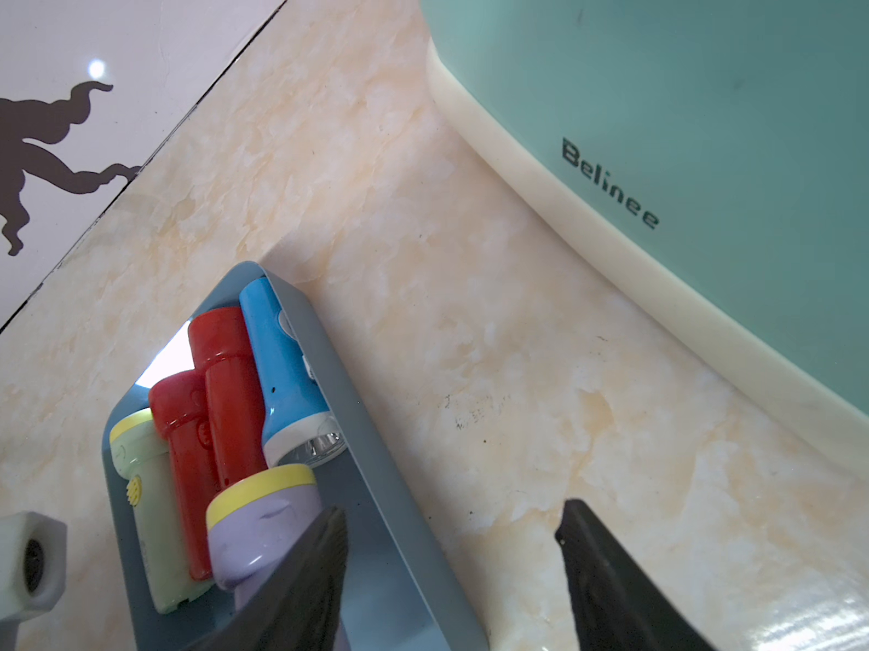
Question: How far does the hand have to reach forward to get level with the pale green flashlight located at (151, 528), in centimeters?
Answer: around 9.3 centimeters

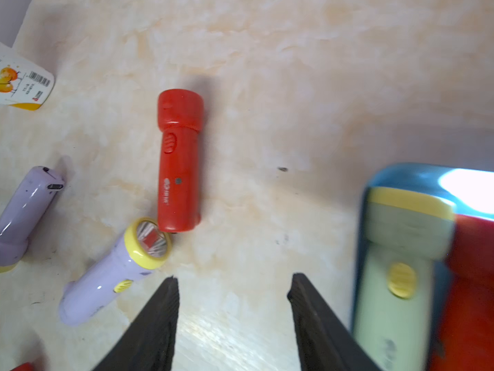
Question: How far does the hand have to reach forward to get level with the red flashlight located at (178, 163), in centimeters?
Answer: around 12.6 centimeters

